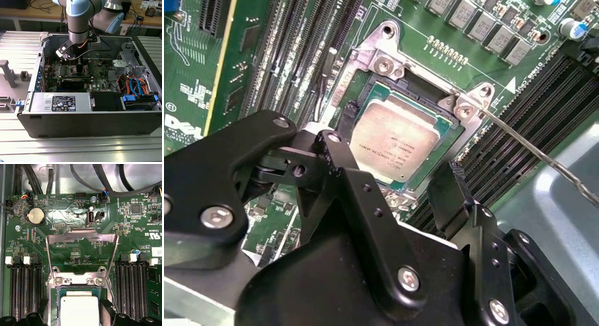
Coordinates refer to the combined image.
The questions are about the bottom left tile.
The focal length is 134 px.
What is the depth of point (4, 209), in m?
0.17
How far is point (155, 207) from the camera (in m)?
0.16
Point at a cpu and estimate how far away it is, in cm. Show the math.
Pixel: (78, 310)
Edge pixels: (59, 308), (98, 308)
Apparent size = 98 - 59 = 39 px
Physical size ~ 4.3 cm
Distance = focal length * physical size / apparent size = 134 * 4.3 / 39 = 14.8 cm
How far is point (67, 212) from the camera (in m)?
0.17
